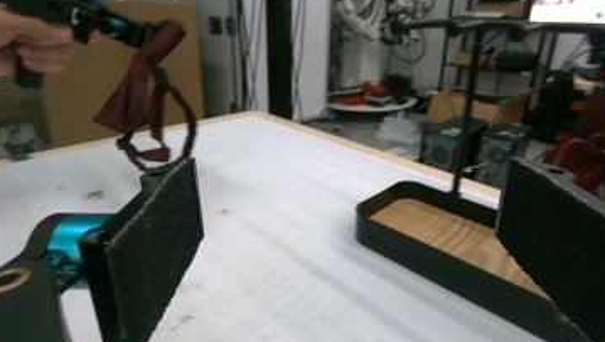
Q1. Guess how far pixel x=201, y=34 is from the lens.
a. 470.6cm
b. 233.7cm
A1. b. 233.7cm

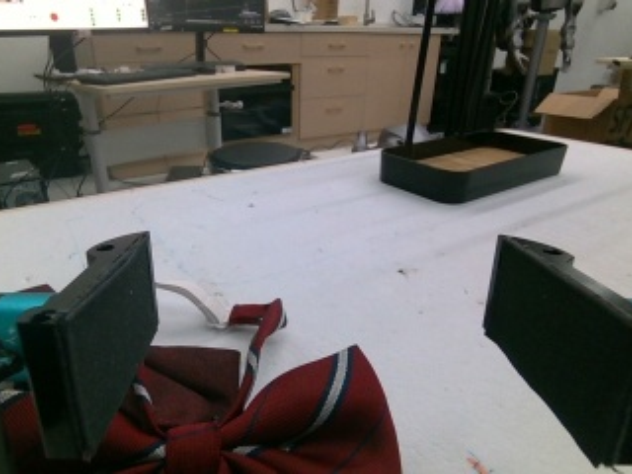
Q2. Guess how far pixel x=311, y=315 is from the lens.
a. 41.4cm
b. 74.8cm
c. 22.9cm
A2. c. 22.9cm

